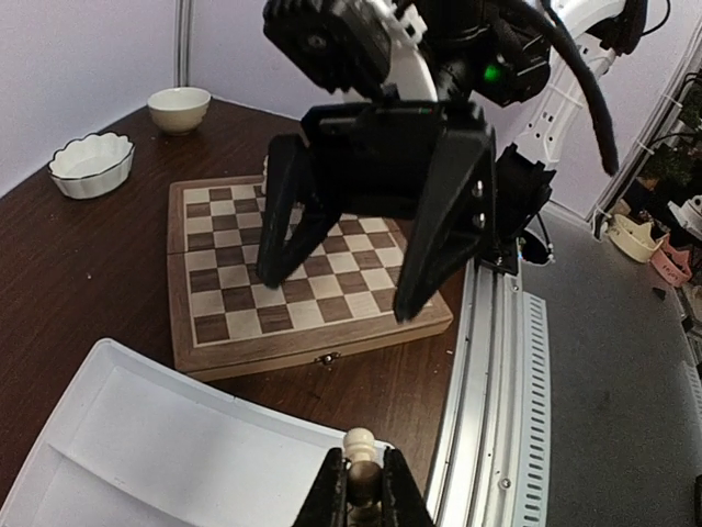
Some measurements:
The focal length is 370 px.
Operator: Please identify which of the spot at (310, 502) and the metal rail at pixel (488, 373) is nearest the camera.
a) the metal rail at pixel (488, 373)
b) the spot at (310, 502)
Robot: b
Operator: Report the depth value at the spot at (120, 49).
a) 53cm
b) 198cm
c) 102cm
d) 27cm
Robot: a
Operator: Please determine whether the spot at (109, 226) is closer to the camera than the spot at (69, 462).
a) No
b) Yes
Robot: a
